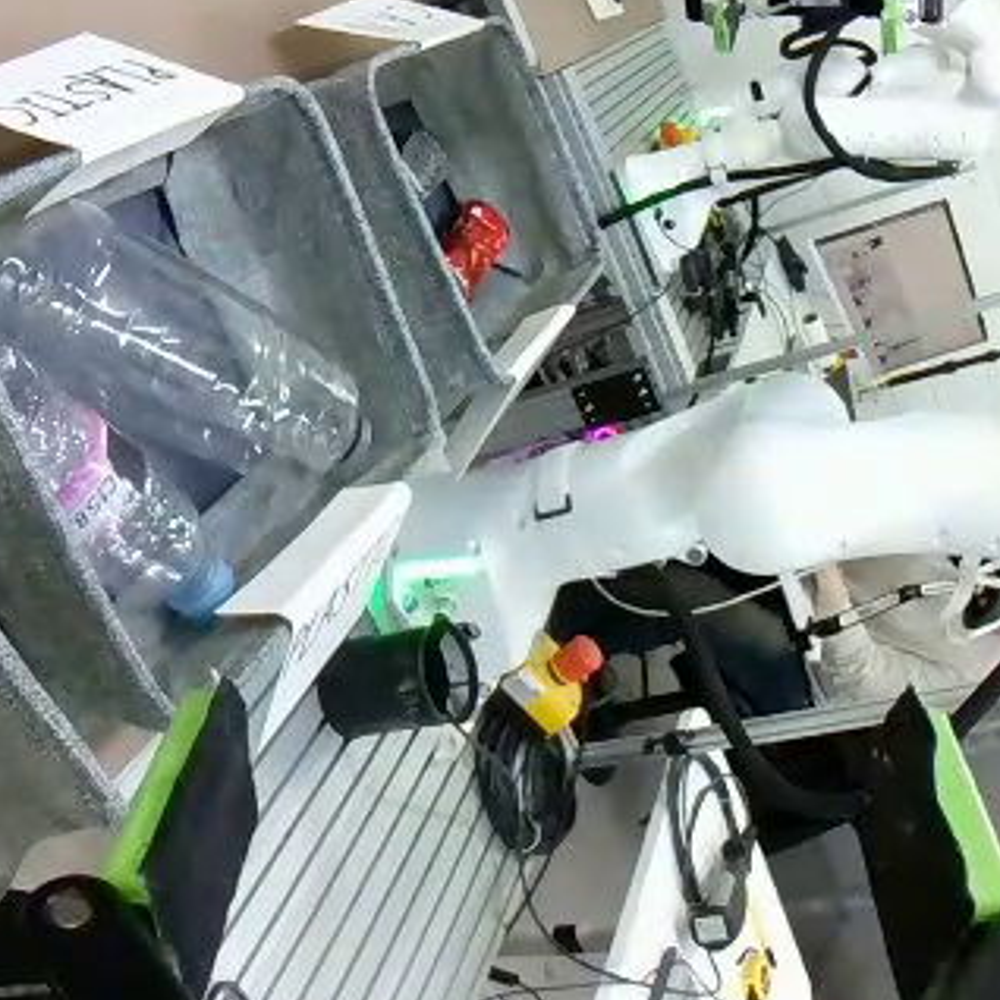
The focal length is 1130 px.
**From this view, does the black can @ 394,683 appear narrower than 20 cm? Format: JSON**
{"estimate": true}

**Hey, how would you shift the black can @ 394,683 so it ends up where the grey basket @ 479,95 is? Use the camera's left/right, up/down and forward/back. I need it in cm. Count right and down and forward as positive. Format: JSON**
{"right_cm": 6.4, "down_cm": -46.7, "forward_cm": 1.9}

